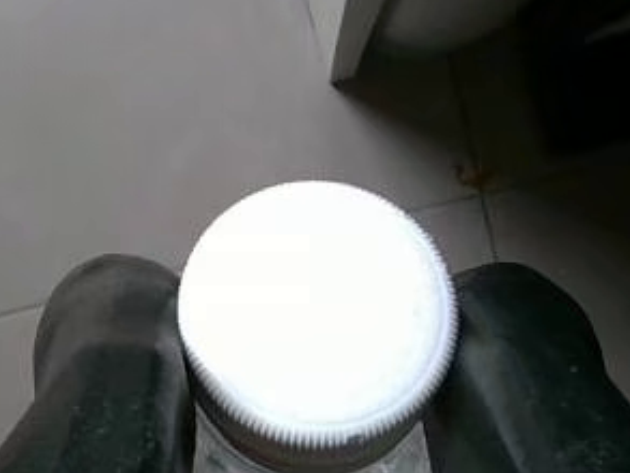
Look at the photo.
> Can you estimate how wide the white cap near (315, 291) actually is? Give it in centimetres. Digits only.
2.6
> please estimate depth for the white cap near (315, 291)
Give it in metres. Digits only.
0.085
